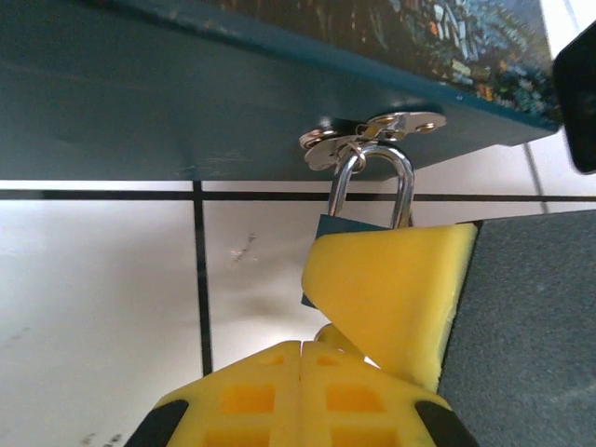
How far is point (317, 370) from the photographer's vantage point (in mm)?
75

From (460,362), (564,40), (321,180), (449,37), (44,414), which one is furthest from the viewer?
(564,40)

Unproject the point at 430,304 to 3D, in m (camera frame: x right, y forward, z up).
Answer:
(0.025, 0.068, -0.015)

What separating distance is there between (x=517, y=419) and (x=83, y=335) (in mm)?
122

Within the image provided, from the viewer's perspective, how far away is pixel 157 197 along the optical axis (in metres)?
0.14

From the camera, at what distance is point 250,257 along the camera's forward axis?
0.15 meters

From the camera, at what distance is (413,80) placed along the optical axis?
7.7cm

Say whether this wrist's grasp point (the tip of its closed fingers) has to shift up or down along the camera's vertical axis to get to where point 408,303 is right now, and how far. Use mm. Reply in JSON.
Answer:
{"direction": "up", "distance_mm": 19}

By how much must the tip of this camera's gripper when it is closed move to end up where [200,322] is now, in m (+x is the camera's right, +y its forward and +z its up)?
(-0.036, 0.039, -0.001)

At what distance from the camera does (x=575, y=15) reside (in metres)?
0.29

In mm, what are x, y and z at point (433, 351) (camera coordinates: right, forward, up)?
(25, 67, -23)

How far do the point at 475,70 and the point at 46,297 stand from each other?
14.4cm

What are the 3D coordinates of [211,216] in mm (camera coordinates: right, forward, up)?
(-33, 145, 4)

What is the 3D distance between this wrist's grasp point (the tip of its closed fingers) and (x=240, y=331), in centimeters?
4.9

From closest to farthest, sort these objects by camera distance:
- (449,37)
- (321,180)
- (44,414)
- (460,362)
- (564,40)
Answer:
(460,362), (449,37), (44,414), (321,180), (564,40)

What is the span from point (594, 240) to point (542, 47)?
8.6 cm

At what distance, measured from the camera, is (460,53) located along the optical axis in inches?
3.58

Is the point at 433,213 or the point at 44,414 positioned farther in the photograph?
the point at 433,213

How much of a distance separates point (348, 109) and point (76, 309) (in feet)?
0.35

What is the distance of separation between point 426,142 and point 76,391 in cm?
13.8

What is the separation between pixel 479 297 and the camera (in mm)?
67

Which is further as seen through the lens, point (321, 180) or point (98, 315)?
point (321, 180)

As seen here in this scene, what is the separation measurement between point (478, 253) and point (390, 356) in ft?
0.08

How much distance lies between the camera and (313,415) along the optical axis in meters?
0.06

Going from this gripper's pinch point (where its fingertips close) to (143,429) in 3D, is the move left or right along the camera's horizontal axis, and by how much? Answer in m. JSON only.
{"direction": "left", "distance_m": 0.025}

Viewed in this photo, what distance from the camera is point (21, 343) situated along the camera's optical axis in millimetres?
113

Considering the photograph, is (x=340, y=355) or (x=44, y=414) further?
(x=44, y=414)
